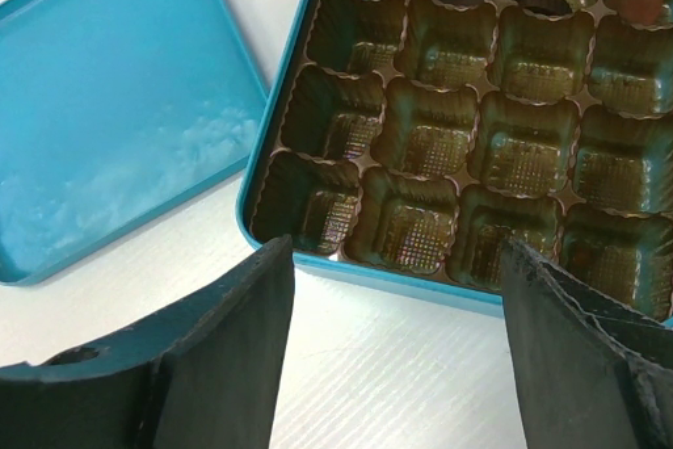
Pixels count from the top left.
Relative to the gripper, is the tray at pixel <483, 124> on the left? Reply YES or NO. NO.
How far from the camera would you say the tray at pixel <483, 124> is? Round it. 27 cm.
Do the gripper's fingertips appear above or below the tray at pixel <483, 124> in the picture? Below.
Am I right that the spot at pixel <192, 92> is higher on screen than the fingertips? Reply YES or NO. YES.
